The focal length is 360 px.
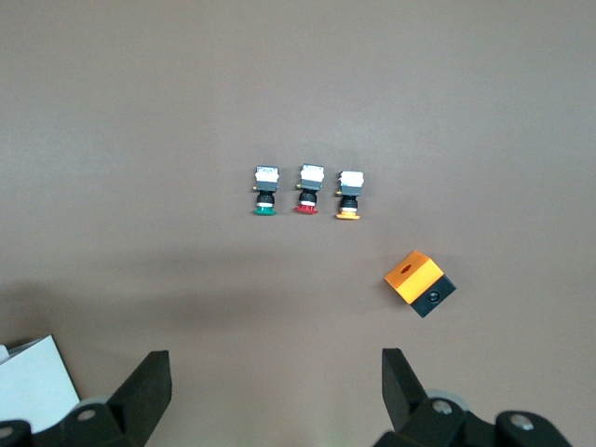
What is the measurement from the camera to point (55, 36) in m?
0.569

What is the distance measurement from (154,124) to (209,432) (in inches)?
21.72

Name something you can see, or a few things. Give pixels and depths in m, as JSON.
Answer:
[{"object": "green button", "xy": [264, 191], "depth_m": 0.583}]

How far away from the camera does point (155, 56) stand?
0.575m

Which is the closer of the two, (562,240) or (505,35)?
(505,35)

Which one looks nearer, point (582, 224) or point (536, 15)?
point (536, 15)

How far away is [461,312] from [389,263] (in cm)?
15.8

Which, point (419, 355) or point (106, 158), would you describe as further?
point (419, 355)

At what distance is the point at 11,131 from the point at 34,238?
0.179 m

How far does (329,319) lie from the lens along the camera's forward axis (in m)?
0.630

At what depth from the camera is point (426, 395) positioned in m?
0.118

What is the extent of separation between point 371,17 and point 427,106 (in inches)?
6.68

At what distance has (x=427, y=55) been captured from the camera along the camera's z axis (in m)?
0.582

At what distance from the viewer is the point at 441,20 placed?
1.890ft

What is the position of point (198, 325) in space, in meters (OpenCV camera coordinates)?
(-0.177, 0.175, 0.627)

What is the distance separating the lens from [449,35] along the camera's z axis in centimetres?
57.9

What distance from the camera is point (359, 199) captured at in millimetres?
608

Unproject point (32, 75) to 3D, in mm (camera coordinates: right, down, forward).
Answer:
(-432, -240, 575)
